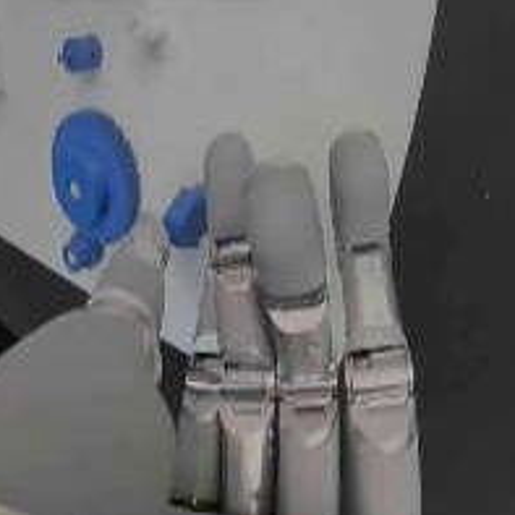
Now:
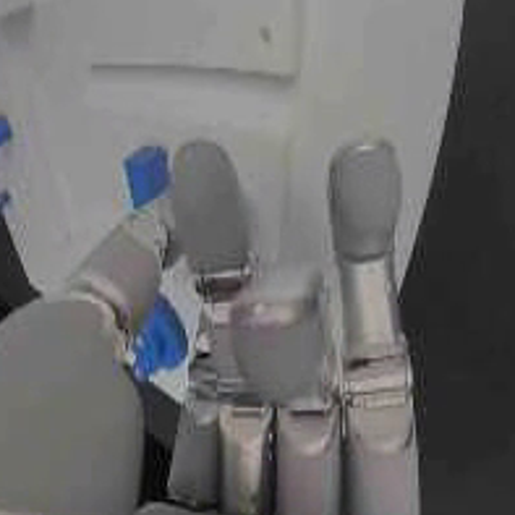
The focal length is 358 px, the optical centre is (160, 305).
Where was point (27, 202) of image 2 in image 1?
out of view
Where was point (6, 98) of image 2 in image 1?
out of view
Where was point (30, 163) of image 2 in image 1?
out of view
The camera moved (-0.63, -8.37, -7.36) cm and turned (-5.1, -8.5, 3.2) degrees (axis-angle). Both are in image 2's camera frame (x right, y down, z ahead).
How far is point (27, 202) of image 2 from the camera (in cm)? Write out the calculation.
Match in image 1: out of view, so can't triangulate
Estimated depth ≈ 28.7 cm
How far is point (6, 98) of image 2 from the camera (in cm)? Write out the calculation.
Match in image 1: out of view, so can't triangulate
Estimated depth ≈ 22.2 cm
